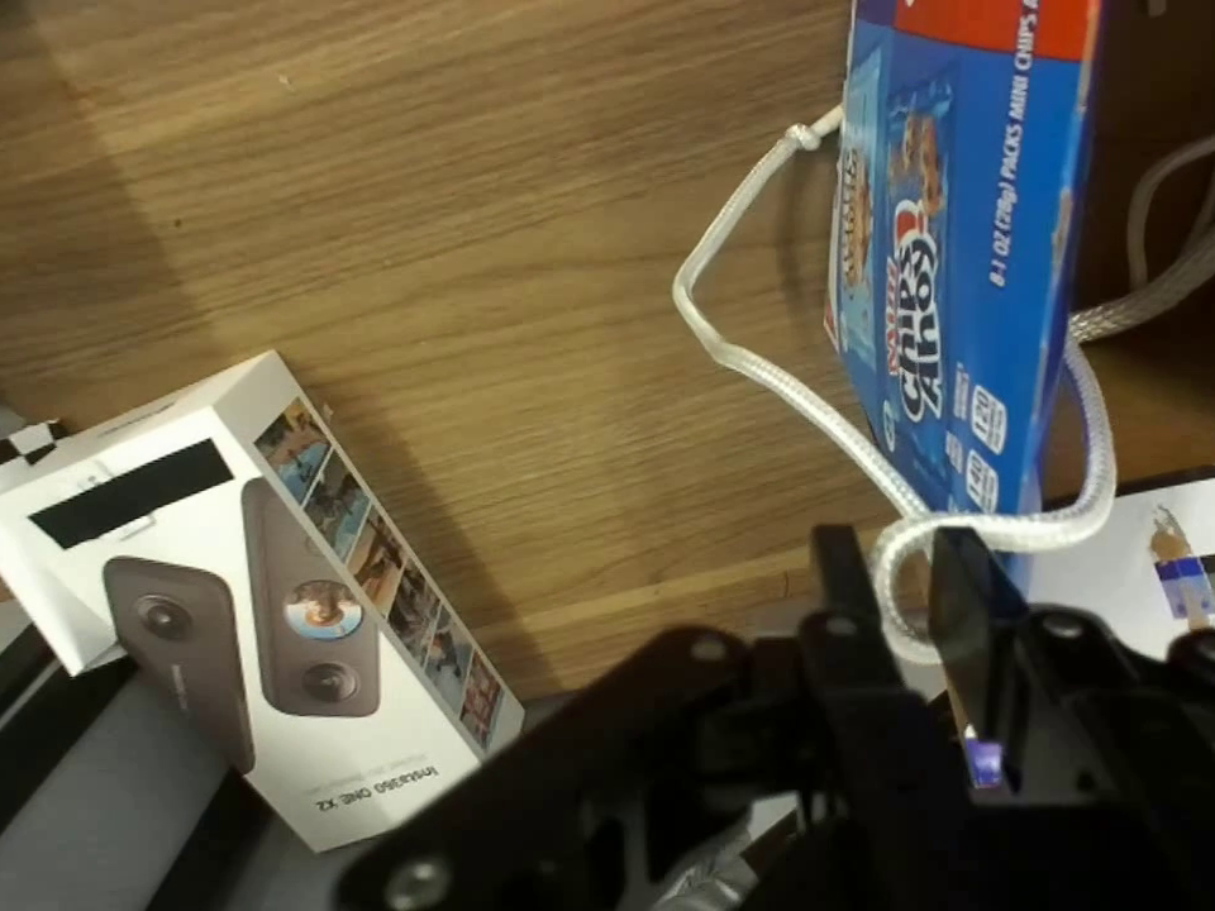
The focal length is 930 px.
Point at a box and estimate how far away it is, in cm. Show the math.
Pixel: (187, 535)
Edge pixels: (140, 670), (379, 503)
Size in pixels = sqrt((379 - 140)^2 + (670 - 503)^2) = 292 px
Actual size ≈ 12.6 cm
Depth = focal length * actual size / size in pixels = 930 * 12.6 / 292 = 40.1 cm
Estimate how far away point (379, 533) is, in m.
0.431
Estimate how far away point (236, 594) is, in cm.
39.5
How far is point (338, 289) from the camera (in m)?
0.391
